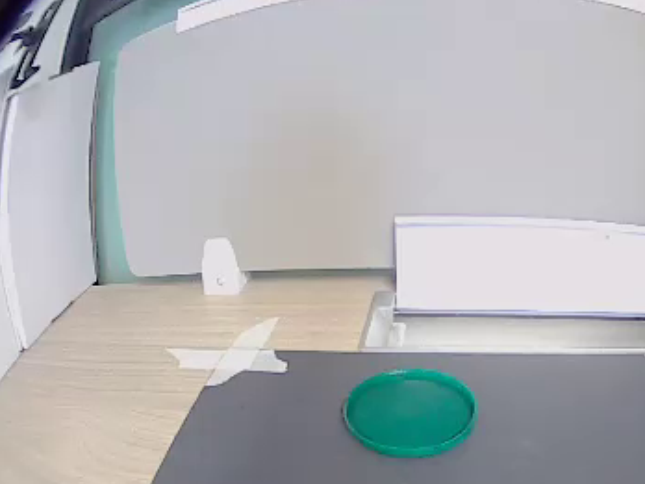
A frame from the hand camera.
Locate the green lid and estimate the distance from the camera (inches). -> (410, 408), 13 inches
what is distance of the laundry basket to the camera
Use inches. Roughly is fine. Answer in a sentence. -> There isn't a laundry basket in this view.
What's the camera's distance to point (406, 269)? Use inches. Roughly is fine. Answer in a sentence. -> In this image, the depth of point (406, 269) is roughly 20 inches.
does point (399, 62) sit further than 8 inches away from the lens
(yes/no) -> yes
